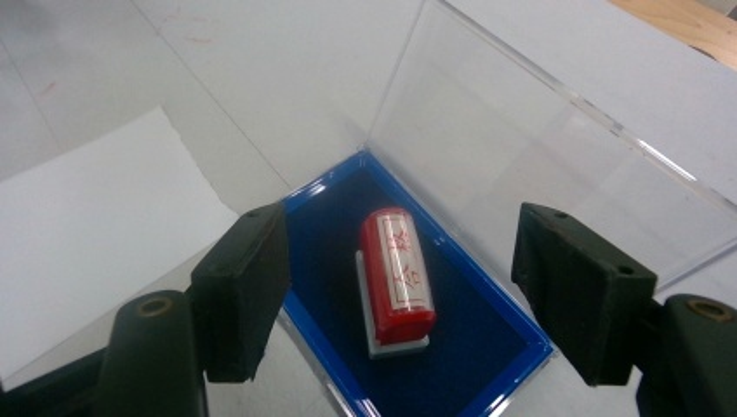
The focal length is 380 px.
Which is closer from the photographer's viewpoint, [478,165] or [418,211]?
[418,211]

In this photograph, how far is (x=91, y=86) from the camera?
0.824ft

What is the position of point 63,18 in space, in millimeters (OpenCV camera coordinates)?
(-230, -144, 284)

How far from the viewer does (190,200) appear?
0.209 metres

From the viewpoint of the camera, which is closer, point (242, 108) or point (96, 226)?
point (96, 226)

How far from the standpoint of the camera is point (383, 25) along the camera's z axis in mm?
287

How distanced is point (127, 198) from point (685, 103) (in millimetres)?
358

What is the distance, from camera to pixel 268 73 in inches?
10.18

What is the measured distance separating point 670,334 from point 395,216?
0.098m

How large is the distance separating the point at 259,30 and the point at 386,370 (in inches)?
9.92

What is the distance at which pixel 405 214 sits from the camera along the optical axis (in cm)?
15.2

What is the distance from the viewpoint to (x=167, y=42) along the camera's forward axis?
0.897ft

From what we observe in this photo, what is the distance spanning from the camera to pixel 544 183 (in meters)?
0.219

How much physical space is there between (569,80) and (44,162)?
340 mm

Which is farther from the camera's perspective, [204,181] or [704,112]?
[704,112]

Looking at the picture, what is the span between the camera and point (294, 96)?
249 millimetres

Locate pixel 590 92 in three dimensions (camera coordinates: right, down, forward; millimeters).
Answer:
(152, -79, 257)

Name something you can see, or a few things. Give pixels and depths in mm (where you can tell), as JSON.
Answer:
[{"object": "red stamp", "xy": [397, 268], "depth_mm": 138}, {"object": "clear-lidded blue box", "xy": [487, 343]}]
